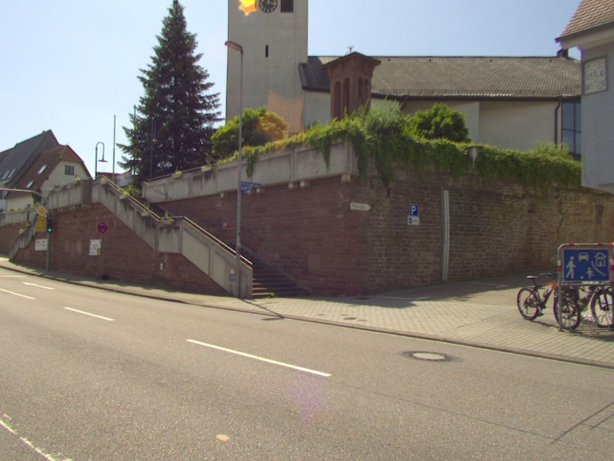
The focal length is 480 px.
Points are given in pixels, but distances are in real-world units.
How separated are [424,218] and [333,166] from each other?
14.3 ft

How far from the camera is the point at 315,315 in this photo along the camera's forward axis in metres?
12.1

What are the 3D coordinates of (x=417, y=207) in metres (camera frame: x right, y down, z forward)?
(3.98, -0.81, 18.50)

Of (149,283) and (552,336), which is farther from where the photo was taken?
(149,283)

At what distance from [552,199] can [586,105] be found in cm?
1393

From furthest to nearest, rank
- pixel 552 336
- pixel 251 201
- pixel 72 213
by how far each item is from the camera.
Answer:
pixel 72 213
pixel 251 201
pixel 552 336

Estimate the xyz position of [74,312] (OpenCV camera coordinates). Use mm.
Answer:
(-5851, 2002, 11513)

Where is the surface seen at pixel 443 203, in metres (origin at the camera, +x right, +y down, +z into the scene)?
(5.11, -0.98, 19.32)

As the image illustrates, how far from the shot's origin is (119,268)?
76.5 ft

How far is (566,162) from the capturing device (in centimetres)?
2482

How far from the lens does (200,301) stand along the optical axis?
15.1 meters

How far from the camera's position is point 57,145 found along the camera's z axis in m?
68.1

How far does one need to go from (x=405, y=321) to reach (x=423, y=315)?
0.96 m

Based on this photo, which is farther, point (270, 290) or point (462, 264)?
point (462, 264)

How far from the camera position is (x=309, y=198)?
1777 cm

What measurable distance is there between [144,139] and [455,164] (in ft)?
73.4

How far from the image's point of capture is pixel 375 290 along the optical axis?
1713 cm

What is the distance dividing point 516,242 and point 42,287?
21063 mm

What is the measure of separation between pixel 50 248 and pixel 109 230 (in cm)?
1017

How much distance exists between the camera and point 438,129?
2679 centimetres

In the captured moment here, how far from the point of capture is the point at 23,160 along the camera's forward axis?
67.6 m

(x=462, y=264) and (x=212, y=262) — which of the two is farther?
(x=462, y=264)

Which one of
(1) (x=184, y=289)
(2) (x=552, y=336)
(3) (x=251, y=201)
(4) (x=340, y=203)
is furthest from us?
(3) (x=251, y=201)
